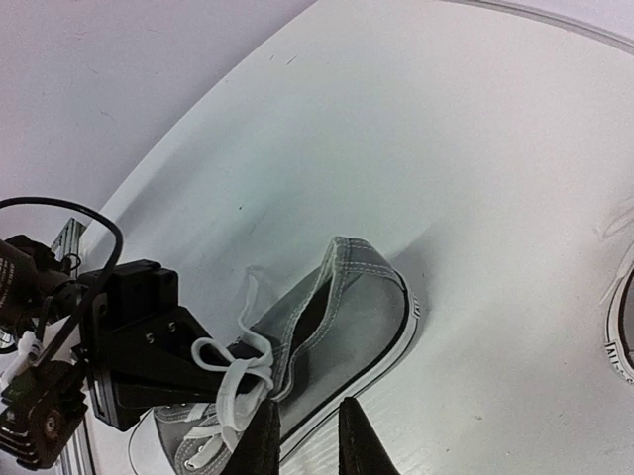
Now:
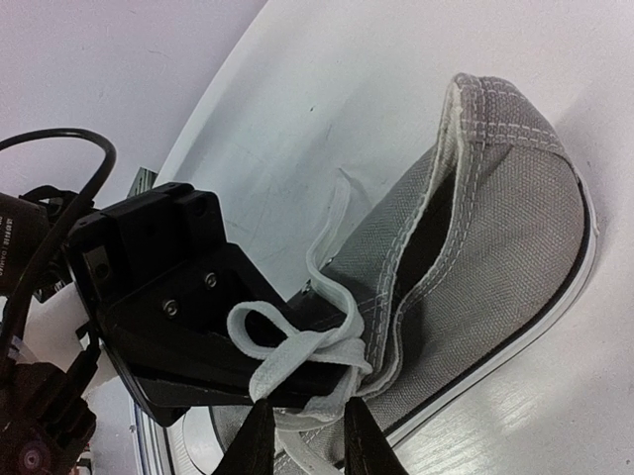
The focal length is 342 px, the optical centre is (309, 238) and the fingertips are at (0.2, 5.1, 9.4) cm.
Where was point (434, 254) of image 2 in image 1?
[316, 325]
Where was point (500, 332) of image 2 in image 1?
[354, 369]
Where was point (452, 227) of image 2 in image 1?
[327, 311]
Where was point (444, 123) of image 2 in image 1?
[326, 257]
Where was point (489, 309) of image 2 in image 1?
[348, 357]
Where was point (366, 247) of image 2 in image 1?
[275, 318]
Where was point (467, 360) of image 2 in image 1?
[335, 385]
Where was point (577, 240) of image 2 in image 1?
[397, 321]
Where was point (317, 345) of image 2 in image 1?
[248, 365]
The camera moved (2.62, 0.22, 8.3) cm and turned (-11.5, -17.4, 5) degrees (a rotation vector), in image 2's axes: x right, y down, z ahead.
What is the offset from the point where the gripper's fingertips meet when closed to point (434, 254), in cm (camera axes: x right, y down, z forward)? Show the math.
Match in image 1: (316, 325)
Lens distortion: small
With the camera's turn undone = (316, 325) rotated by (11.5, 17.4, -5) degrees = (427, 251)
Parallax in x = 427 − 434 = -7 px, too small to triangulate
Depth by eye ≈ 10.0 cm
Right of the camera = (x − centre x) × depth / focal length = (434 − 309) × 10.0 / 342 = 3.7 cm
Down from the camera = (y − centre y) × depth / focal length = (254 − 238) × 10.0 / 342 = 0.5 cm
From the fingertips = (right, down, depth) − fingertips = (3.7, 0.5, 10.0) − (0.2, 5.1, 9.4) = (3.5, -4.6, 0.6) cm
If I closed now, would that point be between the fingertips? no
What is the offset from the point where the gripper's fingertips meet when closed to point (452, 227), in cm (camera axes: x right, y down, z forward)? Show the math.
Match in image 1: (327, 311)
Lens distortion: too large to triangulate
Depth by eye ≈ 9.0 cm
Right of the camera ≈ 4.0 cm
Down from the camera ≈ -0.3 cm
From the fingertips = (right, down, depth) − fingertips = (4.0, -0.3, 9.0) − (0.2, 5.1, 9.4) = (3.8, -5.4, -0.4) cm
If I closed now, would that point be between the fingertips? no
